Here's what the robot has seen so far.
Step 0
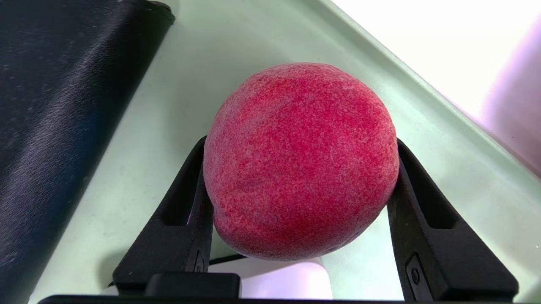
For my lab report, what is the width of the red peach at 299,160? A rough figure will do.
Around 6 cm.
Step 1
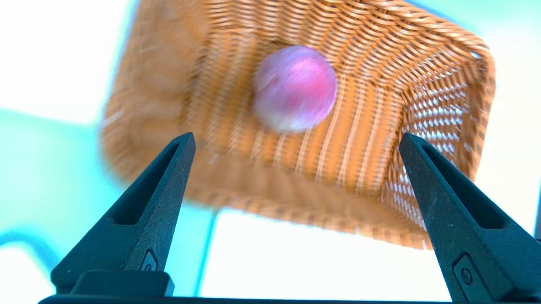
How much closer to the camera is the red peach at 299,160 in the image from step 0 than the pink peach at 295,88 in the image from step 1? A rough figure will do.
14 cm.
